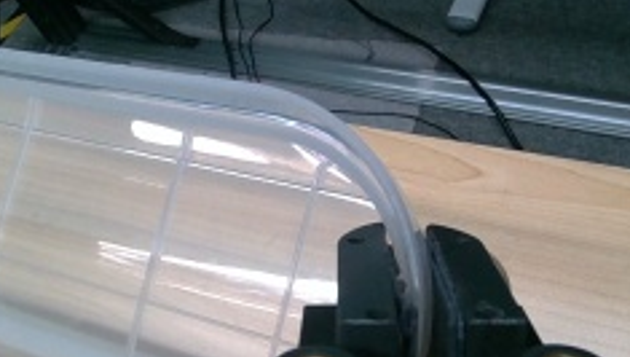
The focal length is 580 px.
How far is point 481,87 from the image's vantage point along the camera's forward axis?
119.3 cm

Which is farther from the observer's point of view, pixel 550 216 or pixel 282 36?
pixel 282 36

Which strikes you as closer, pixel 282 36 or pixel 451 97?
pixel 451 97

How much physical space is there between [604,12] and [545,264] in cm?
118.2

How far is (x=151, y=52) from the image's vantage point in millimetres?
1467

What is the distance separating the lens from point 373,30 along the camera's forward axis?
1357 millimetres

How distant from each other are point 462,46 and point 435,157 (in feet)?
3.389

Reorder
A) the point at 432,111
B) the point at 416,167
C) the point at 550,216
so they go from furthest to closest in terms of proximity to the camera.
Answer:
the point at 432,111 > the point at 416,167 > the point at 550,216

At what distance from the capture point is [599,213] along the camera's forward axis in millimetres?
269

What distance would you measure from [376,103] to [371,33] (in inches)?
8.23

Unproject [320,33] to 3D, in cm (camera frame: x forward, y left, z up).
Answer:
(139.1, -1.6, 33.3)

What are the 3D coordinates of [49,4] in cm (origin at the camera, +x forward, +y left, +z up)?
(144.6, 61.5, 40.3)

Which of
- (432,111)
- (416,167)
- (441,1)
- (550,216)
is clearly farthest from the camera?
(441,1)

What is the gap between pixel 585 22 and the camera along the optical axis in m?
1.239

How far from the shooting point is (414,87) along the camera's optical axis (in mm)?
1236

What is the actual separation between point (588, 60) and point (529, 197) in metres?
1.035

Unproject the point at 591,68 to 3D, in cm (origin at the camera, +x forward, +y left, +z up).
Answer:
(116.5, -56.1, 22.3)

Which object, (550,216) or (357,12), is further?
(357,12)

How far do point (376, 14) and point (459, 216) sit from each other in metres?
1.170

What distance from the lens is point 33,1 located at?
142.3cm

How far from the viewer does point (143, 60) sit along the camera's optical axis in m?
1.454

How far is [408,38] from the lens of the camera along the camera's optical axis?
1.316m
